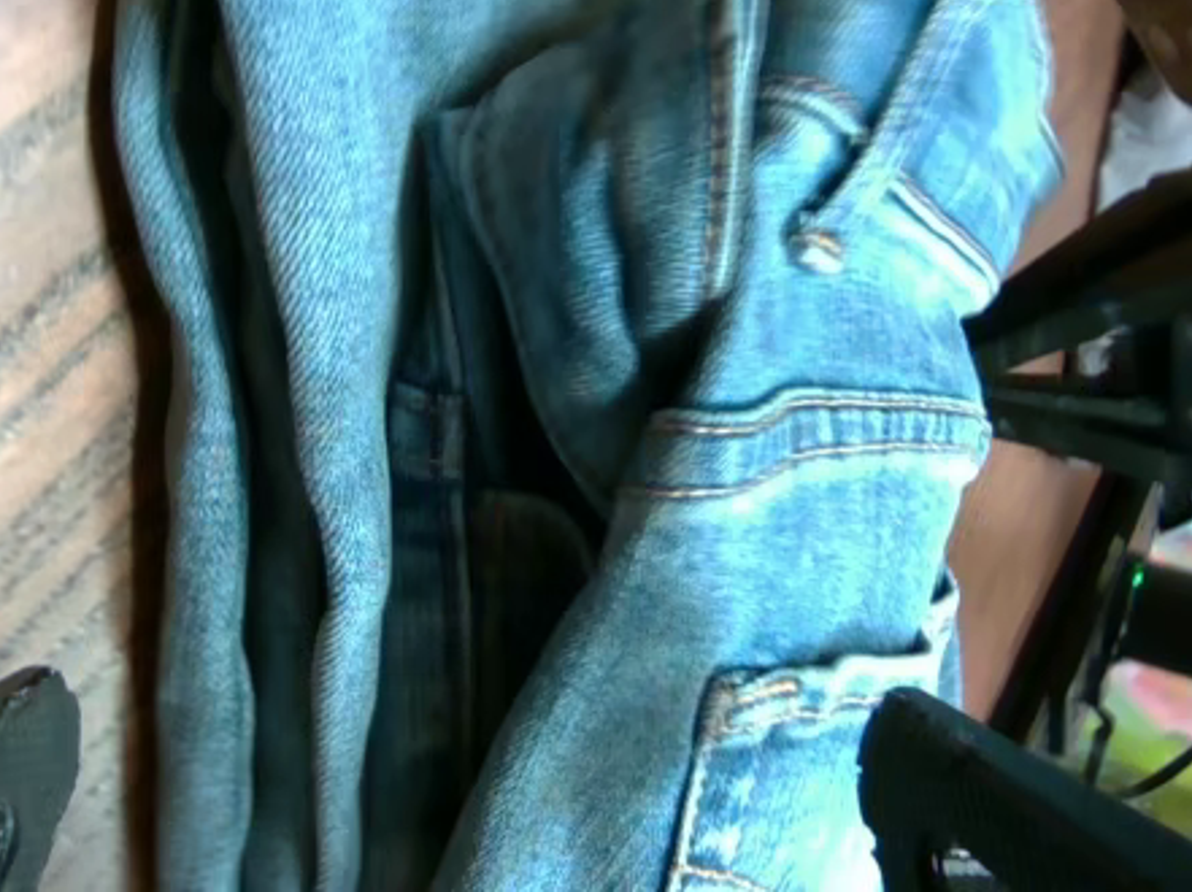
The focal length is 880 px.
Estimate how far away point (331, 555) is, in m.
0.108
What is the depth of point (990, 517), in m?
0.398
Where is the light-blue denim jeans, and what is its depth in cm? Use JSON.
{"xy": [590, 179], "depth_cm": 10.5}
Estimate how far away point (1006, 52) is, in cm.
11.1
